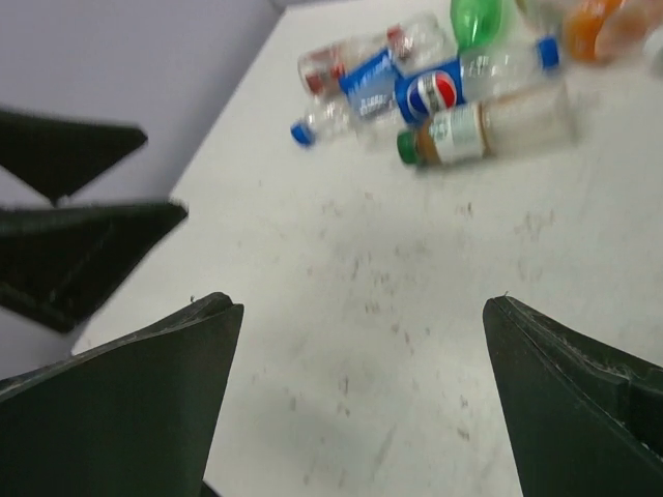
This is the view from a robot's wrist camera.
- the depth at the surface at <560, 444>?
- 89 mm
- is the surface at <300, 156> behind the surface at <4, 136> depth-wise
True or false?
- True
- If you stretched a string from the surface at <376, 216> straight to the surface at <4, 136>, how long would it be?
- 331 mm
- Can you tell me which is farther away, the surface at <376, 216> or the surface at <528, 317>?
- The surface at <376, 216>
- Which one is closer to the lens, the surface at <347, 416> or the surface at <610, 379>, in this image?
- The surface at <610, 379>
- How much is the distance from the surface at <347, 416> to the surface at <610, 379>?
- 362 mm
